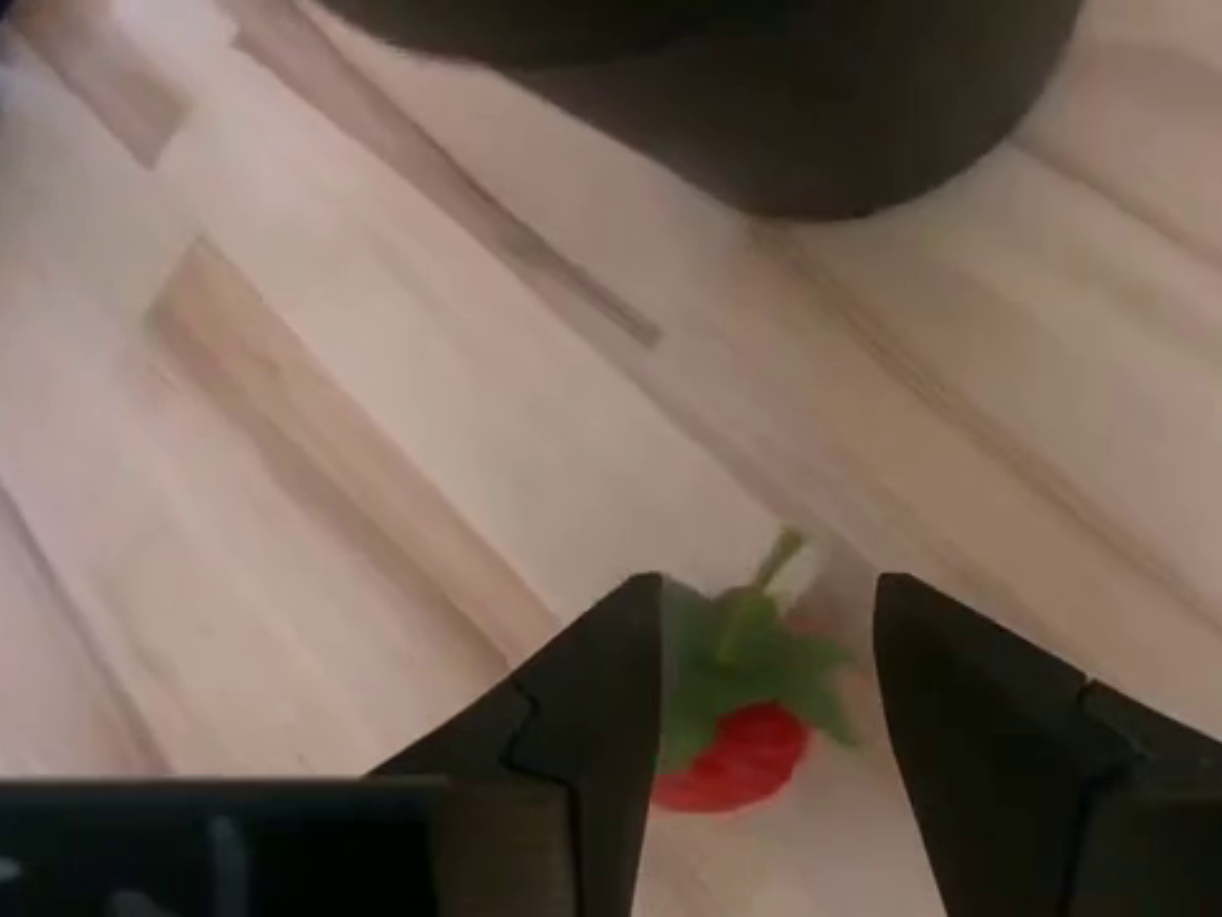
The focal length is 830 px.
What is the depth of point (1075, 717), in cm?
6.8
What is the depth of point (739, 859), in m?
0.137
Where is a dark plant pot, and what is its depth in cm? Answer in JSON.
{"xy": [815, 103], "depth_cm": 9.8}
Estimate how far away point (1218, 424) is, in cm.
11.9
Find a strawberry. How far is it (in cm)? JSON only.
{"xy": [752, 699], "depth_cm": 13.5}
